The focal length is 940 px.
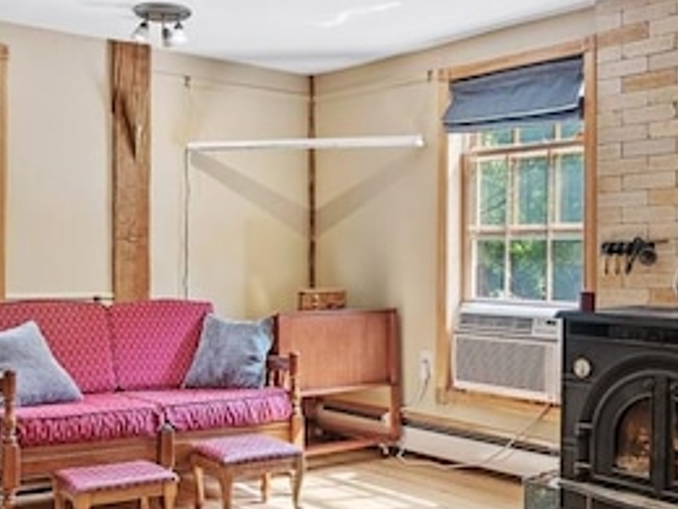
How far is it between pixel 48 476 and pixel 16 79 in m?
2.17

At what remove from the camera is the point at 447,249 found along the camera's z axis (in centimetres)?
540

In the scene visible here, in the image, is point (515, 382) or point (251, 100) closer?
point (515, 382)

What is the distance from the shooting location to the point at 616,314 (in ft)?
10.4

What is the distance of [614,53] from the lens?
4.49 metres

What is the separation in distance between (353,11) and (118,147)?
1.57 metres

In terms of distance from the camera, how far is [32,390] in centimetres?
422

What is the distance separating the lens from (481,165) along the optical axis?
213 inches

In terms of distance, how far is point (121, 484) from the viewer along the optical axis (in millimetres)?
3772

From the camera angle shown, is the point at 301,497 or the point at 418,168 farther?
the point at 418,168

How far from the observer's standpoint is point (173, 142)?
5.61m

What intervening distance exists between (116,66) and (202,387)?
6.23 feet

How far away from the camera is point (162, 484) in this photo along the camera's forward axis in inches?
153

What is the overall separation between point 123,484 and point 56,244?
1.78 m

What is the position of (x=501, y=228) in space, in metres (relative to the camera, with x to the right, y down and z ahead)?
(0.90, -0.14, 5.29)

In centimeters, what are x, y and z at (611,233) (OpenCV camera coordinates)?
(127, -10, 448)

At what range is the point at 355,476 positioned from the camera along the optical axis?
509 cm

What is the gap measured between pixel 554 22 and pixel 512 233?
1.14m

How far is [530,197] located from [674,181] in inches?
40.1

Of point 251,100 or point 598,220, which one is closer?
point 598,220

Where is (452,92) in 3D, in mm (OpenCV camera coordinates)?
(640, -918, 5395)
